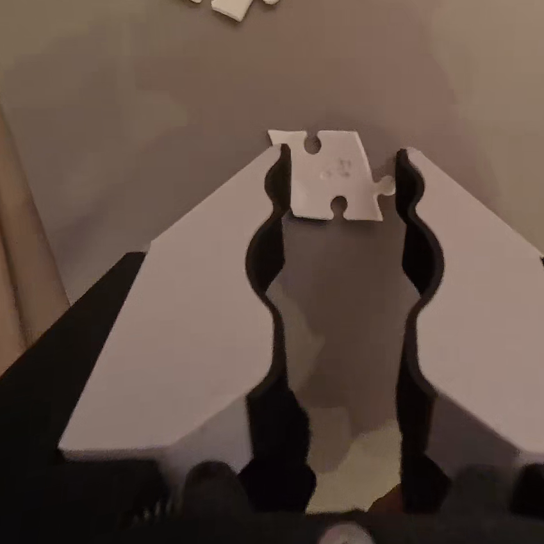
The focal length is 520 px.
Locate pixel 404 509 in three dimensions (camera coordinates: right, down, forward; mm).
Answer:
(44, 74, 170)

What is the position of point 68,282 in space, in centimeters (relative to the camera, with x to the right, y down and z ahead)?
(-6.2, 0.2, 17.4)

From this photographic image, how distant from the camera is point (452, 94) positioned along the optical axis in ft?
0.467

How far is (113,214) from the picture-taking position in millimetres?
167

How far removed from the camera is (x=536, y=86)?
137 mm

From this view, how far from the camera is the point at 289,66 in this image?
0.489 ft

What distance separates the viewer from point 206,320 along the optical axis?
84 millimetres

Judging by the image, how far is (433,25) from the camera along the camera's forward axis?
0.457ft

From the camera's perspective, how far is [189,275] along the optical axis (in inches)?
3.63

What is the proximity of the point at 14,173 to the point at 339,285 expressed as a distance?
0.380 feet

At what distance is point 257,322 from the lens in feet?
0.271

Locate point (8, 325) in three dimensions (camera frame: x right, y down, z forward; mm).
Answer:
(-89, 16, 199)

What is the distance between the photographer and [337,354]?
0.164 m
